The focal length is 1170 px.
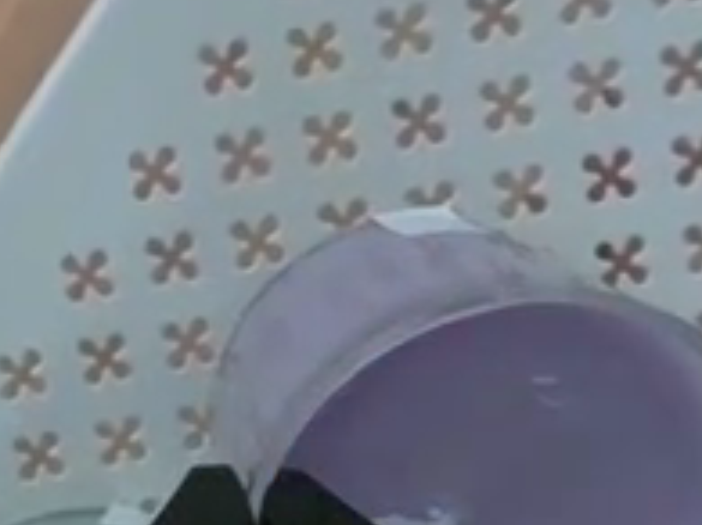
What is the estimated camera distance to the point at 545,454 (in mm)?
124

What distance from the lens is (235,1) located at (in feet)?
0.488

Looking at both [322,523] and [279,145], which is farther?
[279,145]

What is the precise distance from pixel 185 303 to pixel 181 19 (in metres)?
0.036

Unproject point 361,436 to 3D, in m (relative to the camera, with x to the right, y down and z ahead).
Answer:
(0.001, 0.018, 0.121)

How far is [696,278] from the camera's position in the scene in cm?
16.0

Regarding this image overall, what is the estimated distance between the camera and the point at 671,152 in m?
0.158

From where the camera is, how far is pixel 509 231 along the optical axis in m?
0.156

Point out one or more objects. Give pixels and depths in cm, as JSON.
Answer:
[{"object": "purple candle", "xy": [527, 462], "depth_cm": 12.4}]

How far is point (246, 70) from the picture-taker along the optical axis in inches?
5.91

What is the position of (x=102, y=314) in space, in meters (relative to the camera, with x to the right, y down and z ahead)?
(-0.033, 0.007, 0.150)

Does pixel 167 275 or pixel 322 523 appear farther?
pixel 167 275

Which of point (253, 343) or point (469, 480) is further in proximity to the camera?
point (253, 343)

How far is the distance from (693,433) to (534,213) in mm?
40

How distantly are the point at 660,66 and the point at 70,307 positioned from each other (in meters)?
0.081

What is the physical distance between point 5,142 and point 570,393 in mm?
77

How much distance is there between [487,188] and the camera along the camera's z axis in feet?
0.510

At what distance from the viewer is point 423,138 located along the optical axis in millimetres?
154
